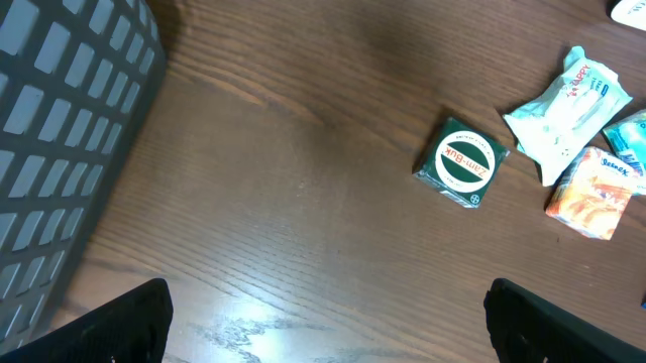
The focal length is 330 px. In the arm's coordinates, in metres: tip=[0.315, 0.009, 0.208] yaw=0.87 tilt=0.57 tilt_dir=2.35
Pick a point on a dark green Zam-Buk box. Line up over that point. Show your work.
Dark green Zam-Buk box: at (465, 156)
Going straight down, the gripper lands at: (309, 242)
Gap right in the image ≈ 0.141 m
Gap up in the image ≈ 0.080 m
Image right, in the arm's axes = (cos(yaw), sin(yaw)) = (cos(0.87), sin(0.87)) = (0.645, 0.764)
Image up, in the arm's axes = (-sin(yaw), cos(yaw)) = (-0.764, 0.645)
Move = gap right * image right + gap up * image up = 0.141 * (0.645, 0.764) + 0.080 * (-0.764, 0.645) = (0.030, 0.159) m
Target = tip + move = (0.315, 0.009) + (0.030, 0.159) = (0.345, 0.168) m
Distance to move = sqrt(0.030^2 + 0.159^2) = 0.162 m
Already lined up (within 0.02 m)? 0.162 >= 0.02, so no
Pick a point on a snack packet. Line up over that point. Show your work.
Snack packet: at (555, 124)
Going straight down, the gripper lands at: (309, 242)
Gap right in the image ≈ 0.221 m
Gap up in the image ≈ 0.110 m
Image right, in the arm's axes = (cos(yaw), sin(yaw)) = (cos(0.87), sin(0.87)) = (0.645, 0.764)
Image up, in the arm's axes = (-sin(yaw), cos(yaw)) = (-0.764, 0.645)
Move = gap right * image right + gap up * image up = 0.221 * (0.645, 0.764) + 0.110 * (-0.764, 0.645) = (0.059, 0.240) m
Target = tip + move = (0.315, 0.009) + (0.059, 0.240) = (0.374, 0.249) m
Distance to move = sqrt(0.059^2 + 0.240^2) = 0.247 m
Already lined up (within 0.02 m)? 0.247 >= 0.02, so no
